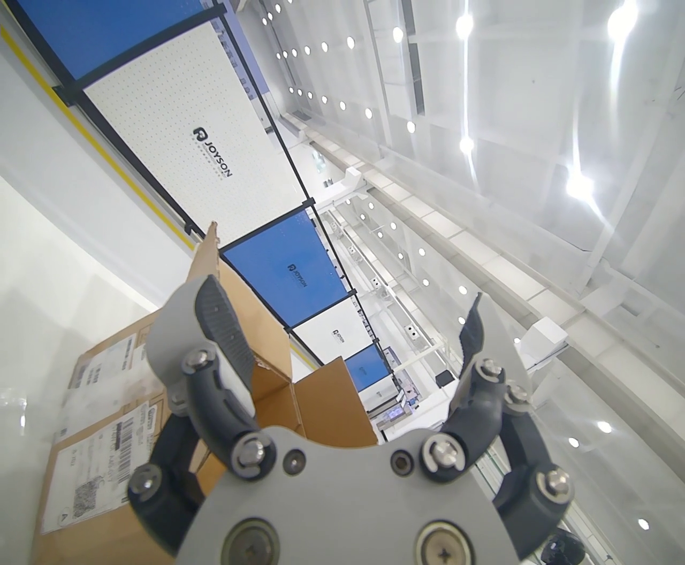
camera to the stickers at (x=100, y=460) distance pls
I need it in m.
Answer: 0.20 m
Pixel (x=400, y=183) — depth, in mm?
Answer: 7275 mm
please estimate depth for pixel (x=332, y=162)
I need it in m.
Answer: 7.91 m
